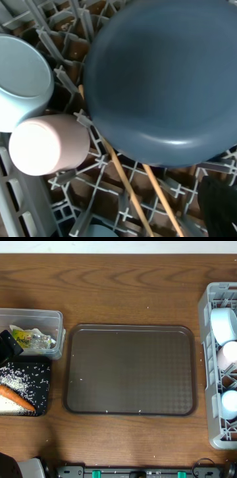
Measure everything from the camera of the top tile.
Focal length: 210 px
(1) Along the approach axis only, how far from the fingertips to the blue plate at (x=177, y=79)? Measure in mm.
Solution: approx. 125 mm
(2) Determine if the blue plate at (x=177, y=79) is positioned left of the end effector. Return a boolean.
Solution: false
